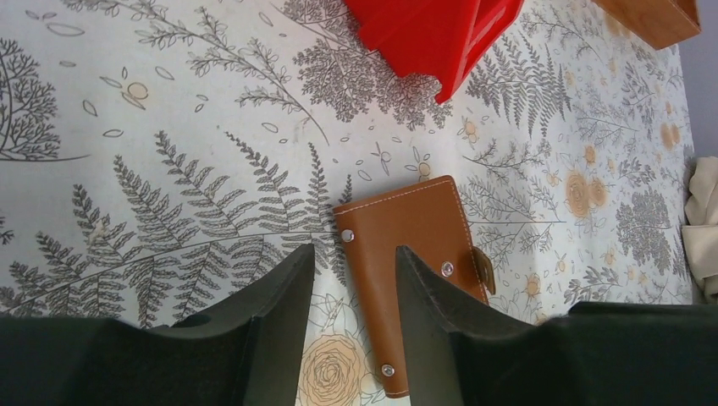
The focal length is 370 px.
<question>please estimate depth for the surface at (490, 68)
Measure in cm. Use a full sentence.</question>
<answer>The surface at (490, 68) sits 29cm from the camera.</answer>
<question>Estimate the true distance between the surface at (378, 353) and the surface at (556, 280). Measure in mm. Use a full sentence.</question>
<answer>From the surface at (378, 353) to the surface at (556, 280) it is 195mm.</answer>
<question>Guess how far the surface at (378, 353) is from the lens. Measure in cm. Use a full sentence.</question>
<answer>The distance between the lens and the surface at (378, 353) is 19cm.</answer>
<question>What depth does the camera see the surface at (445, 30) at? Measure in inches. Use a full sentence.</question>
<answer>From the viewpoint of this photo, the surface at (445, 30) is 7in away.</answer>
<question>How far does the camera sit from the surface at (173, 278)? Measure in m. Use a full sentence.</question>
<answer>The surface at (173, 278) appears at a camera distance of 0.15m.</answer>
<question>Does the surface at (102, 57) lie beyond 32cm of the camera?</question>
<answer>no</answer>
